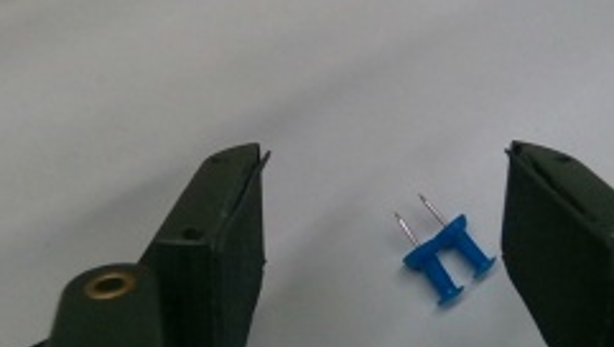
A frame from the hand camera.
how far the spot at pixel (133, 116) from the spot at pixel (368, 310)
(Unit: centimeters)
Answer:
7.8 centimeters
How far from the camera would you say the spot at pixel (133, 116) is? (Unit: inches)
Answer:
5.7 inches
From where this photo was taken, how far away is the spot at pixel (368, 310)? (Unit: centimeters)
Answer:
12.0 centimeters
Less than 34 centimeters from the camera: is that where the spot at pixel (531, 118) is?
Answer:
Yes
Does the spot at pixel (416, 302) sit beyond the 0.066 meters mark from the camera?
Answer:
Yes
